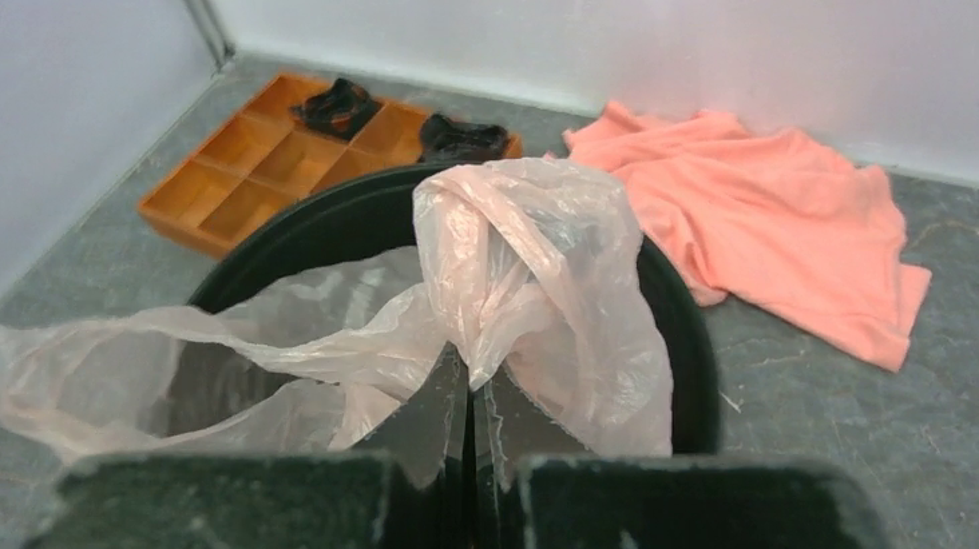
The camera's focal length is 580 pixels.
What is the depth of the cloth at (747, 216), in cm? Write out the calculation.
Physical size ≈ 36.6 cm
Opposite edges: (570, 155), (928, 279)
Apparent size = √((928 − 570)² + (279 − 155)²) = 379 px
Depth = focal length × physical size / apparent size = 580 × 36.6 / 379 = 56.0 cm
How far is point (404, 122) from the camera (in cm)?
70.0
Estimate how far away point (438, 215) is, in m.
0.128
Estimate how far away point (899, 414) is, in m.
0.477
